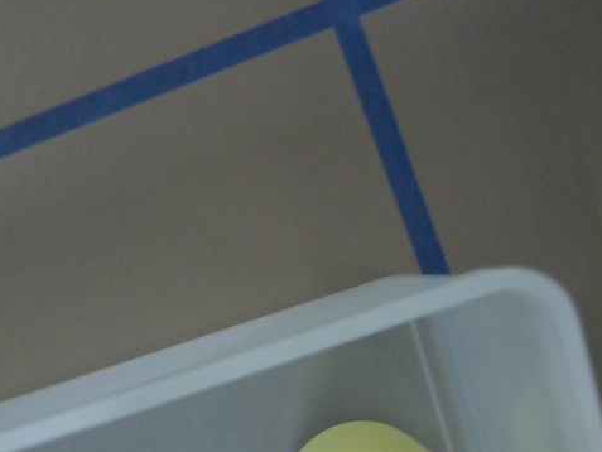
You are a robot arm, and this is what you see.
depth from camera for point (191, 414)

8.5 in.

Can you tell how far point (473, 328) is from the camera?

I'd estimate 8.5 in.

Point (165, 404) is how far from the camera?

Point (165, 404) sits about 8.5 in away.

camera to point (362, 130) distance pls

8.5 in or so.

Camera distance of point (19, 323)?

Depth: 8.5 in.

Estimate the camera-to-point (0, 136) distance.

Roughly 8.4 in.

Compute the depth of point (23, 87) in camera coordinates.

I'd say 8.4 in.

